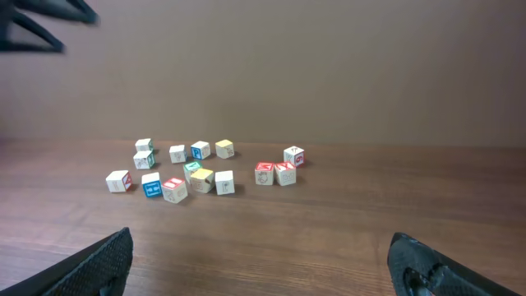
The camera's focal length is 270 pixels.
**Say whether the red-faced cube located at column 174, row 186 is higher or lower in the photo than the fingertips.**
higher

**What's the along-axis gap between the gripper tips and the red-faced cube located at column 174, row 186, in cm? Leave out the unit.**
30.1

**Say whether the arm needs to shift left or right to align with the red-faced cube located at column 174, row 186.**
left

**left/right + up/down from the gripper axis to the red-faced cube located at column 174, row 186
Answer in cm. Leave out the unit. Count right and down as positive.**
[-14.4, 17.0]

